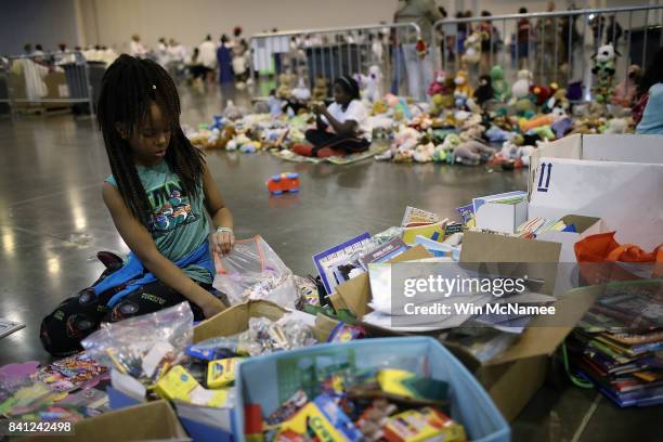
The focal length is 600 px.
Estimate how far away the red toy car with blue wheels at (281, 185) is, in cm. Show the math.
Opposite edges: (266, 185), (299, 181)
Real span ≈ 26.7 cm
Span in pixels = sqrt((299 - 266)^2 + (185 - 181)^2) = 33 px
Distance = focal length * real span / span in pixels = 600 * 26.7 / 33 = 485.5 cm
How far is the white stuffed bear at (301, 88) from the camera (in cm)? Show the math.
Opposite edges: (301, 77), (301, 102)
Real span ≈ 37.9 cm
Span in pixels = 102 - 77 = 25 px
Distance = focal length * real span / span in pixels = 600 * 37.9 / 25 = 909.6 cm
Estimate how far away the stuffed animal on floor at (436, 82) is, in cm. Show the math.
Opposite edges: (441, 69), (431, 96)
Real span ≈ 37.7 cm
Span in pixels = sqrt((441 - 431)^2 + (96 - 69)^2) = 29 px
Distance = focal length * real span / span in pixels = 600 * 37.7 / 29 = 780.0 cm
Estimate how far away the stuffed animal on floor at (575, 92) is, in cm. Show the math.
Opposite edges: (574, 81), (574, 101)
Real span ≈ 25.7 cm
Span in pixels = 101 - 81 = 20 px
Distance = focal length * real span / span in pixels = 600 * 25.7 / 20 = 771.0 cm
